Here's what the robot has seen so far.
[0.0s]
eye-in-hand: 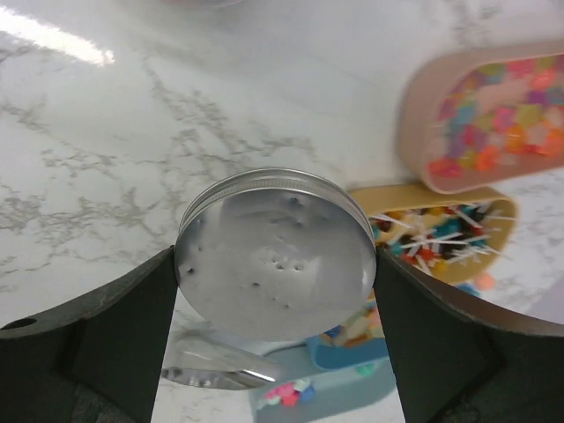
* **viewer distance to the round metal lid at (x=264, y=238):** 14 centimeters
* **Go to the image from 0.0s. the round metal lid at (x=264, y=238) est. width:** 8 centimeters
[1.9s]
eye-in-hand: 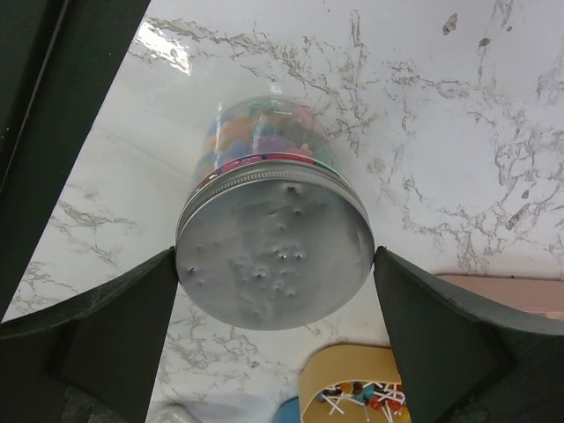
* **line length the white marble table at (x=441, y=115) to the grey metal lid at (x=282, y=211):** 15 centimeters
